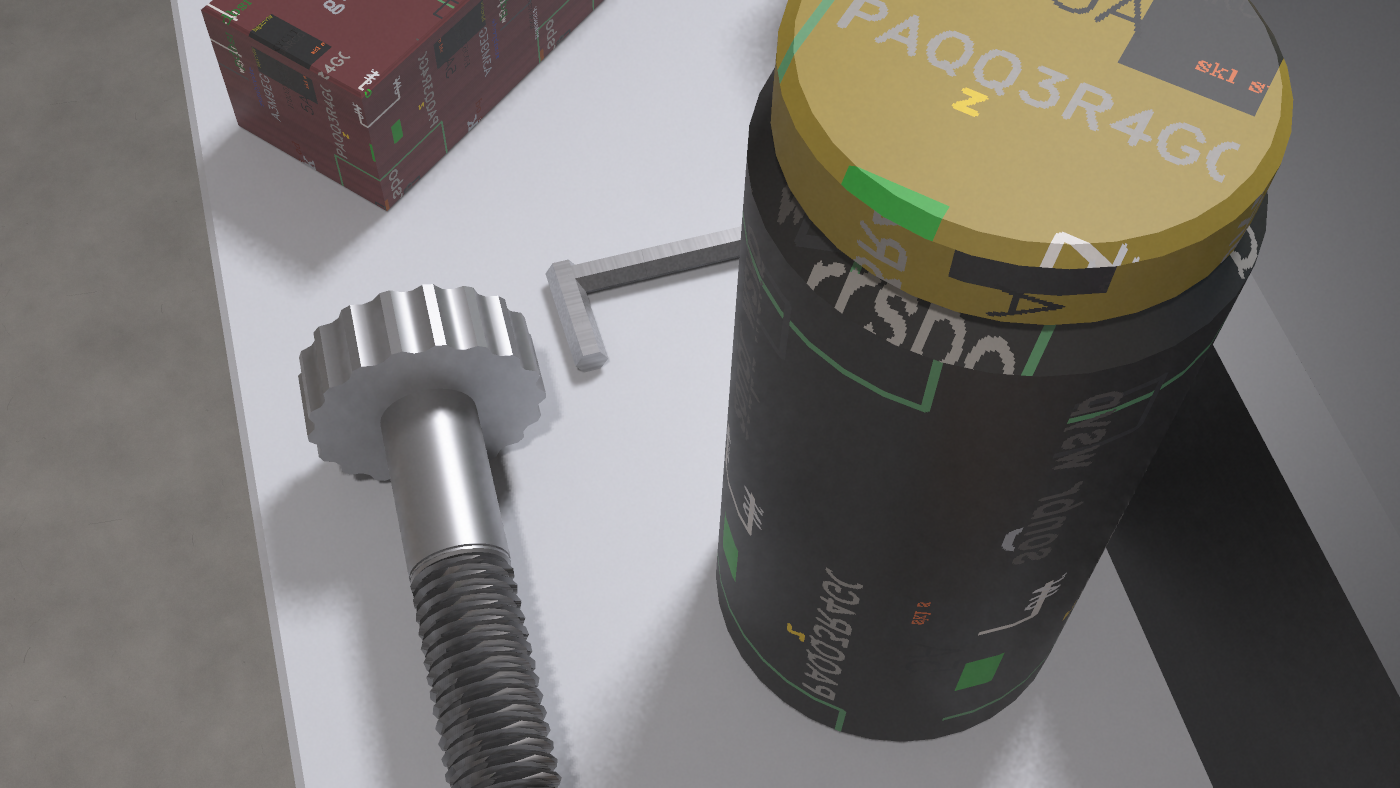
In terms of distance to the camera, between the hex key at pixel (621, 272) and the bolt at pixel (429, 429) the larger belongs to the hex key.
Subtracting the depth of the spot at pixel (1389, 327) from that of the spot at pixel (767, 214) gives -6.1 inches.
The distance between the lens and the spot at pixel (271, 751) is 38.4 inches.
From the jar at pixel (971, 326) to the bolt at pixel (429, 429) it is 5.5 inches.
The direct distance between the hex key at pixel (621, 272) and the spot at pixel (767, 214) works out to 6.2 inches.
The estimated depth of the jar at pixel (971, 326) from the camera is 7.5 inches.
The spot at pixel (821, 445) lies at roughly 8.8 inches from the camera.
